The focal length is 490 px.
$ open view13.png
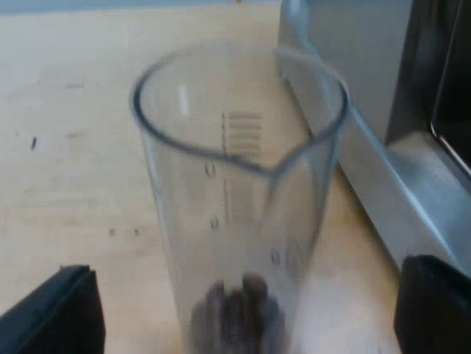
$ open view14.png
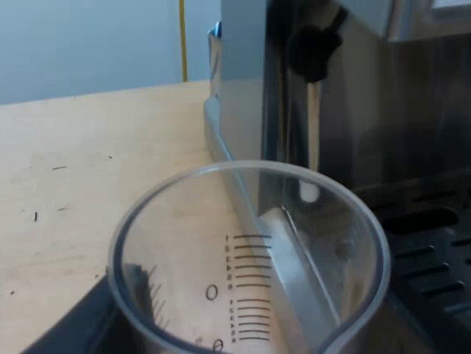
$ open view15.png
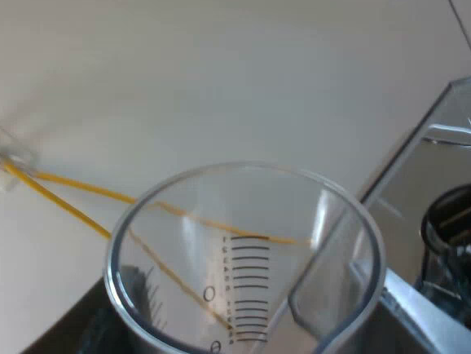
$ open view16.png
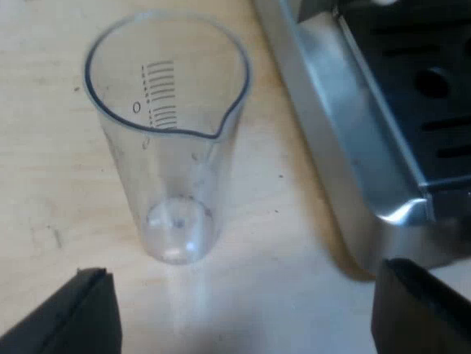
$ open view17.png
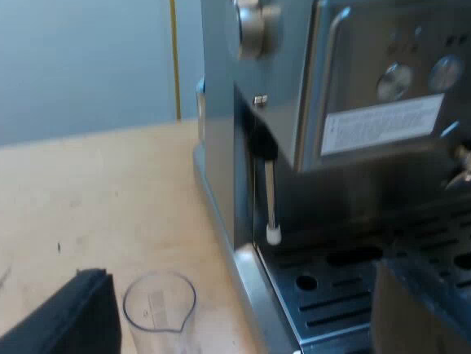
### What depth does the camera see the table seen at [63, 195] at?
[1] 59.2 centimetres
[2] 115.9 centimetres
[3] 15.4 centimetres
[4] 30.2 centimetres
[1]

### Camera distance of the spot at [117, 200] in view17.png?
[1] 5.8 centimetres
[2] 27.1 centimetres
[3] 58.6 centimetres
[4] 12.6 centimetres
[3]

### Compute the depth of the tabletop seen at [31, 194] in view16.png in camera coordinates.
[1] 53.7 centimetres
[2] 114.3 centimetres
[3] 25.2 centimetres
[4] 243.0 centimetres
[3]

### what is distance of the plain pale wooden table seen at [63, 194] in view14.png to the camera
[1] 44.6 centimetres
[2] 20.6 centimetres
[1]

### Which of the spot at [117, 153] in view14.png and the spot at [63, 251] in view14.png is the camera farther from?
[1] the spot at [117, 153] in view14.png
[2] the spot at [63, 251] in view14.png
[1]

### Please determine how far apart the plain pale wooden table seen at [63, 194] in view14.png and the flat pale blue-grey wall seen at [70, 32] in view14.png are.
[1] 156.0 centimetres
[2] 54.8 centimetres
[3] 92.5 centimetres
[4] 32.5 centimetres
[2]

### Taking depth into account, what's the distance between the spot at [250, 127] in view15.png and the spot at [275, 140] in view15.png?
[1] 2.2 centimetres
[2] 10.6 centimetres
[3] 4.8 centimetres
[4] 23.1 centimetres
[3]

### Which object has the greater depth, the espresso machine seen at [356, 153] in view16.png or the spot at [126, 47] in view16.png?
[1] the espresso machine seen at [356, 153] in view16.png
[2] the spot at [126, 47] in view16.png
[1]

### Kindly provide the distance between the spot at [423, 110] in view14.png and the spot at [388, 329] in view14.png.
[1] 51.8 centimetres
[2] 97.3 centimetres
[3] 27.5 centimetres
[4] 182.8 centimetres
[3]

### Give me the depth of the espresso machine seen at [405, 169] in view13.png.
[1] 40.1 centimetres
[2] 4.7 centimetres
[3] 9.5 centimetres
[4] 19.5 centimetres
[4]

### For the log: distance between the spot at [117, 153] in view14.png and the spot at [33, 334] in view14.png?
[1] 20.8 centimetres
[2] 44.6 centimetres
[1]

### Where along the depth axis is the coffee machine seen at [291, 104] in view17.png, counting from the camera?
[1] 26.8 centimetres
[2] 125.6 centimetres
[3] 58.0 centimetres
[1]

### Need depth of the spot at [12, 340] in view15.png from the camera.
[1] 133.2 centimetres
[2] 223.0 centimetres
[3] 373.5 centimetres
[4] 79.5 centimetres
[4]

